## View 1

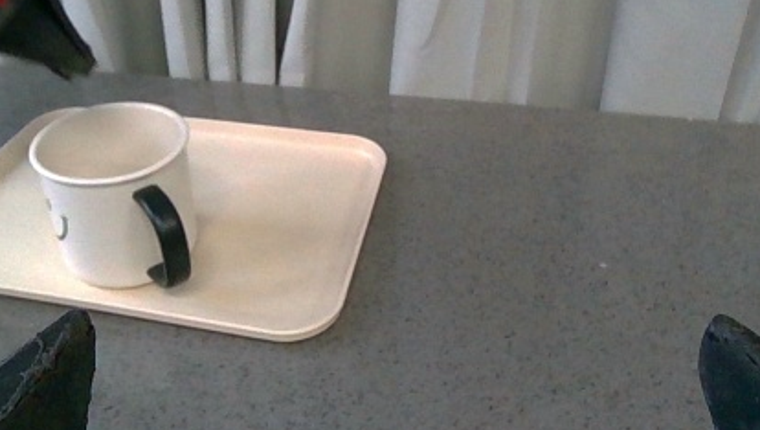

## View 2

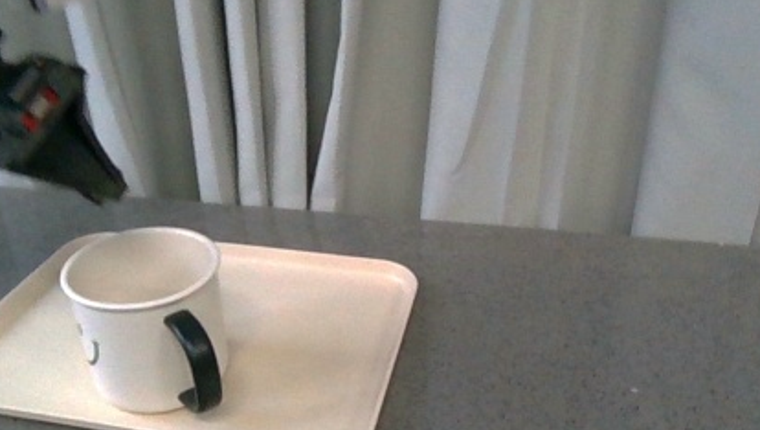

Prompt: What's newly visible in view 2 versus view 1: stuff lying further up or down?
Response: Up

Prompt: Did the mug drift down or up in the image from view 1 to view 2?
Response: Down

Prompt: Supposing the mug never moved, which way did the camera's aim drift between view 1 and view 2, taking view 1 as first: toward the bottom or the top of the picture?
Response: The top

